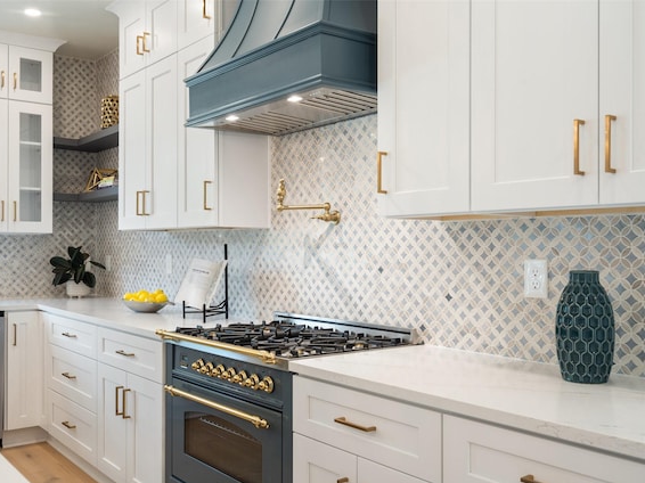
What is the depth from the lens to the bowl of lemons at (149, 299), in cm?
354.7
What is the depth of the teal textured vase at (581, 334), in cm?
171.4
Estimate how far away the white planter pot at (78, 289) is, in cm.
476.6
